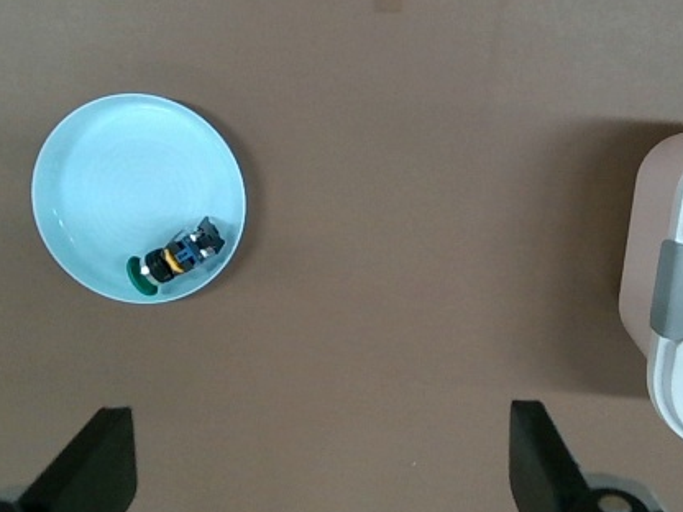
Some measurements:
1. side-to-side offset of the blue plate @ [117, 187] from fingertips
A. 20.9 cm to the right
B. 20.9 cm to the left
B
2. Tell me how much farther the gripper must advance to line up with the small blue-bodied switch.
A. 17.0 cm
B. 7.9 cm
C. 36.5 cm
C
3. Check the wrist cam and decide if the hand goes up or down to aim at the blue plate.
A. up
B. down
A
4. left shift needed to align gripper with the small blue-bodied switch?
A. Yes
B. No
A
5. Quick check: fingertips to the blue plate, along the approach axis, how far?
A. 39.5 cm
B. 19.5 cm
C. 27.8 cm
A
